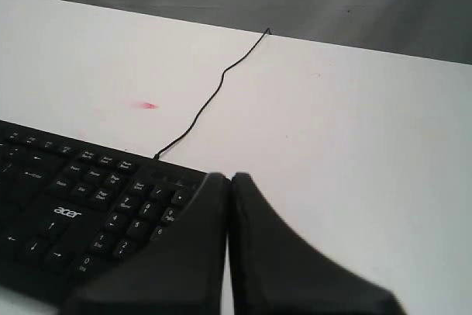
Query: I want to know the distance between the gripper fingertips and the keyboard seen at (67,206). A rough figure will do. Use a full sentence.
Result: From the fingertips, the distance to the keyboard seen at (67,206) comes to 21 cm.
Query: does the gripper need to shift left to line up with the key seen at (126,248)
Result: Yes.
Query: up/down in my cam frame to face the key seen at (126,248)
Use a full sentence.
Result: The gripper, to aim squarely at the key seen at (126,248), must move in the image down.
Query: Is the key seen at (126,248) beyond where the jaws end up after a 7.4 cm advance along their pointing direction?
Result: Yes.
